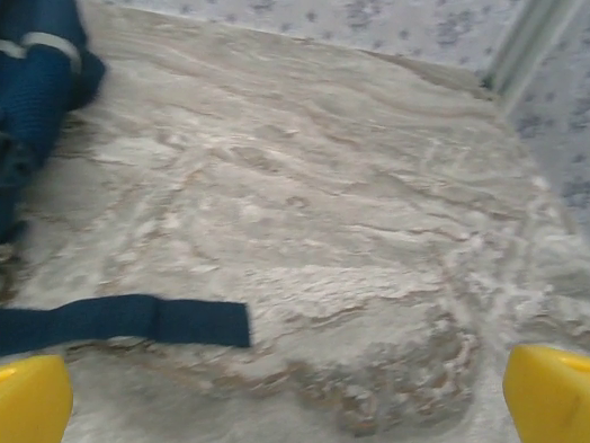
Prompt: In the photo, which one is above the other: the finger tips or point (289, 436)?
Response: In the photo, the finger tips are above point (289, 436).

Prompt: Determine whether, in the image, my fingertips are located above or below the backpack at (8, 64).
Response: The fingertips appear below the backpack at (8, 64) in the image.

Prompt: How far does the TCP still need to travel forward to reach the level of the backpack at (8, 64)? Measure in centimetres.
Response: 18.2 cm in the pointing direction.

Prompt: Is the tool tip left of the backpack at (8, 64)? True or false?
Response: false

